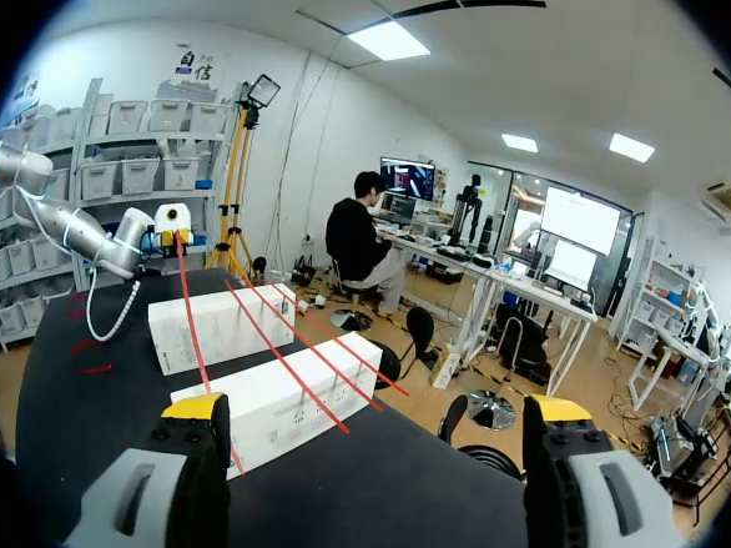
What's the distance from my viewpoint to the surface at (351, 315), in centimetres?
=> 219.9 centimetres.
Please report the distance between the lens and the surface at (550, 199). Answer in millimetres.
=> 1549 millimetres.
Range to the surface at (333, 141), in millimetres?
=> 2855 millimetres.
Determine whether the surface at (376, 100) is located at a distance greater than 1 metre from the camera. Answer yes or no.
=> Yes.
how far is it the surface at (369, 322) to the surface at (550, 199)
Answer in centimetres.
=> 177.5 centimetres.
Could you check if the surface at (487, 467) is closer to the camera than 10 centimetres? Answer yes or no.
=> No.
